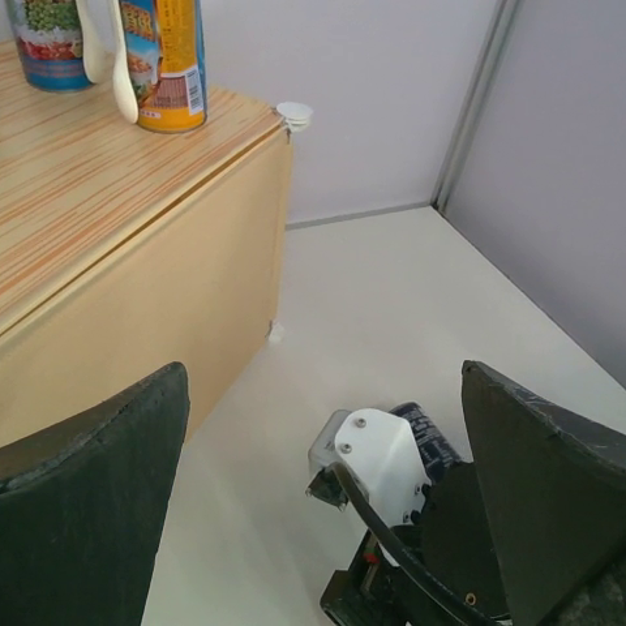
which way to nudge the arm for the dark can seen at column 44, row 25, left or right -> Left.
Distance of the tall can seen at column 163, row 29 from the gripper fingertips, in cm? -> 34.8 centimeters.
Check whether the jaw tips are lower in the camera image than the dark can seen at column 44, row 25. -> Yes.
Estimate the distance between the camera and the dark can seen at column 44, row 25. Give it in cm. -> 42.3 centimeters.
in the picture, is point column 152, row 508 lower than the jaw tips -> Yes.
